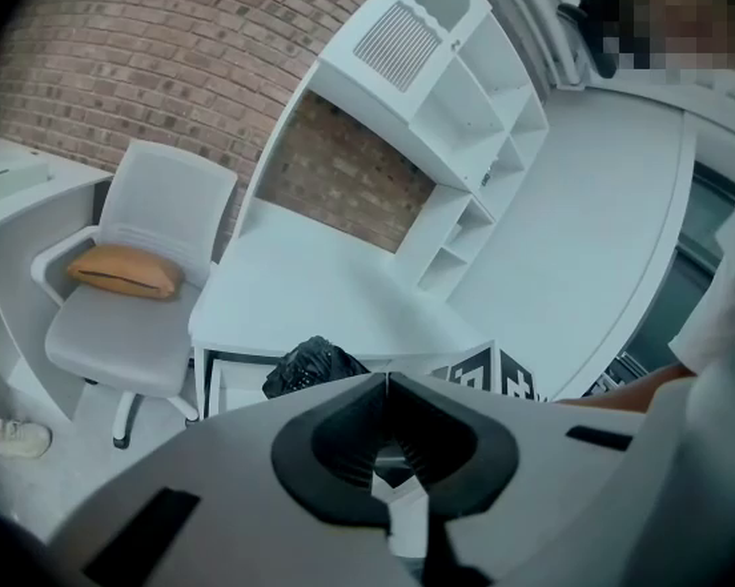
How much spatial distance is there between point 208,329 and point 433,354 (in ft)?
1.668

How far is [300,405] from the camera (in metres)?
0.077

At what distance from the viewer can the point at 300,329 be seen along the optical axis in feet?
1.182

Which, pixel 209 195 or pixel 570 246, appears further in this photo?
pixel 570 246

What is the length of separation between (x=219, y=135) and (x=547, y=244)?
5.378 ft

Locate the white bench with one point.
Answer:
[321,286]

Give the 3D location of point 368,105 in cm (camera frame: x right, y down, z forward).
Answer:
(-1.0, -55.0, 45.4)

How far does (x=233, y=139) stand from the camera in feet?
1.762

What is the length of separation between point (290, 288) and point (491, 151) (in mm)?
918

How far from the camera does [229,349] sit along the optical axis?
10.27 inches

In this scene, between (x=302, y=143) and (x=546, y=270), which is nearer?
(x=302, y=143)

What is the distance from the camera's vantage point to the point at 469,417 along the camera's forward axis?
0.061 metres

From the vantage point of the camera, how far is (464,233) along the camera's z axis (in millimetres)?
975

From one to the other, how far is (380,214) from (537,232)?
3.134 ft

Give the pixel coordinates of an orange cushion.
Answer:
[124,270]

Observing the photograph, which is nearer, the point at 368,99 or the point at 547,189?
the point at 368,99

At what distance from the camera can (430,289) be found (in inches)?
42.68

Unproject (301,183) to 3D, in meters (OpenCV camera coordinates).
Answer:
(-0.271, -0.438, 0.727)

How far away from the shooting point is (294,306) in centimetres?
40.6
